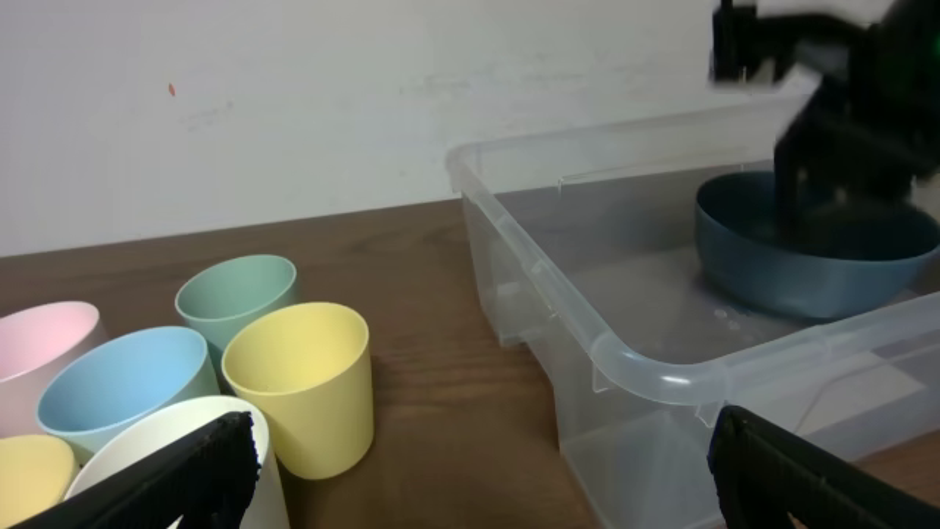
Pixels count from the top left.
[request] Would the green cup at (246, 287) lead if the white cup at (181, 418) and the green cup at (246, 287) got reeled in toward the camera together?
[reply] no
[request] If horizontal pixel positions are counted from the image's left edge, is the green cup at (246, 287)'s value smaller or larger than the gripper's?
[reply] smaller
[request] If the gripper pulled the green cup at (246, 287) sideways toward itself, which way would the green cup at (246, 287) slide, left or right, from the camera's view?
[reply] right
